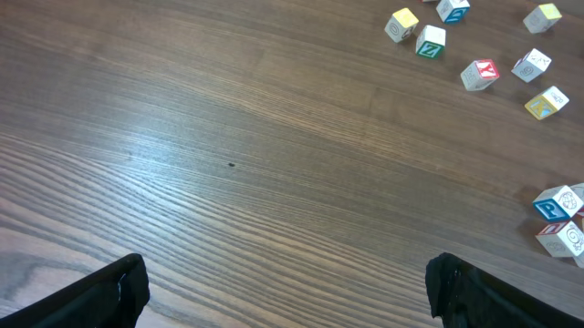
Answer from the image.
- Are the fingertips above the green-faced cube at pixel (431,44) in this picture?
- no
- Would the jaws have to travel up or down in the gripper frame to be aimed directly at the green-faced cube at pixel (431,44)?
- up
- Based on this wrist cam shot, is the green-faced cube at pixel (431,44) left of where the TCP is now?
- no
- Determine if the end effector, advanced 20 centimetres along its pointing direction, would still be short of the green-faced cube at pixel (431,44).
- yes
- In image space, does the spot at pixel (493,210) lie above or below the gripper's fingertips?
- above
